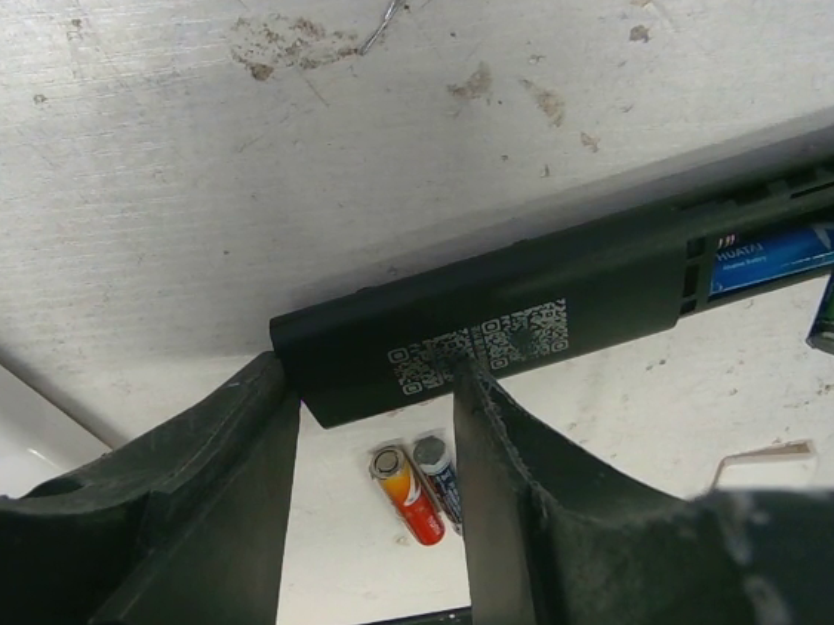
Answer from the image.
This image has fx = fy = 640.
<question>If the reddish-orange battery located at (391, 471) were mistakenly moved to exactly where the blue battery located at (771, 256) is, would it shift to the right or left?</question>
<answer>right</answer>
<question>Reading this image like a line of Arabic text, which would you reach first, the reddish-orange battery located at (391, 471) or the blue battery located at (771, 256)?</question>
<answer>the blue battery</answer>
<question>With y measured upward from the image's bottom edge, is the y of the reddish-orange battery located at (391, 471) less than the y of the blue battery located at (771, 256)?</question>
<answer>yes</answer>
